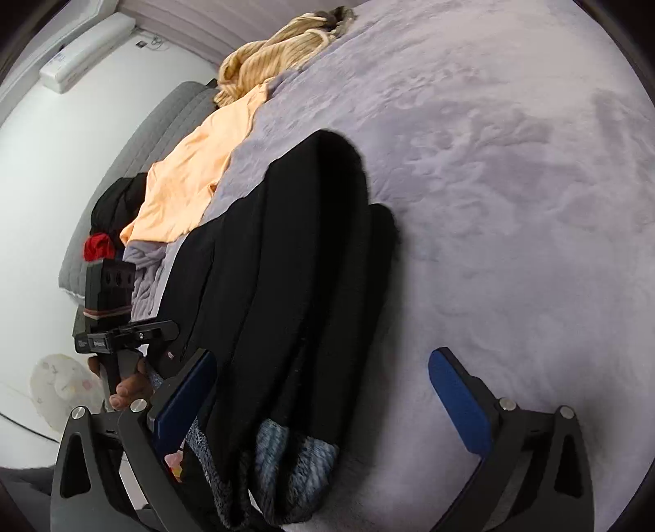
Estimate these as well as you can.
[request] Estimate the camera's range to the spot at pixel 233,156. (Unit: inches) Tell me briefly.
[reply] The spot at pixel 233,156 appears at a camera distance of 19.3 in.
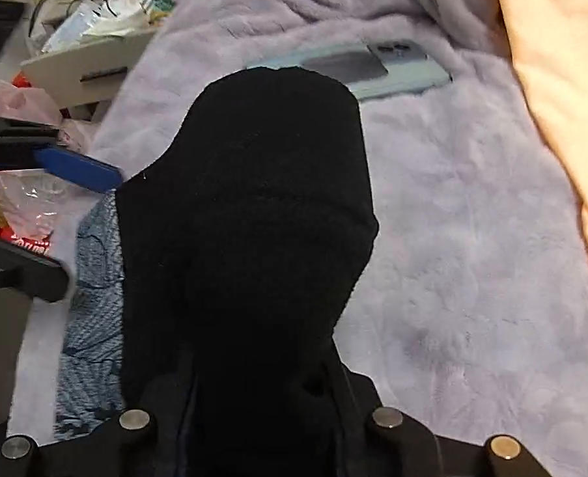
[request] Estimate the camera's range to the spot at pixel 364,19. (Unit: inches) Tell me briefly.
[reply] The spot at pixel 364,19 appears at a camera distance of 12.2 in.
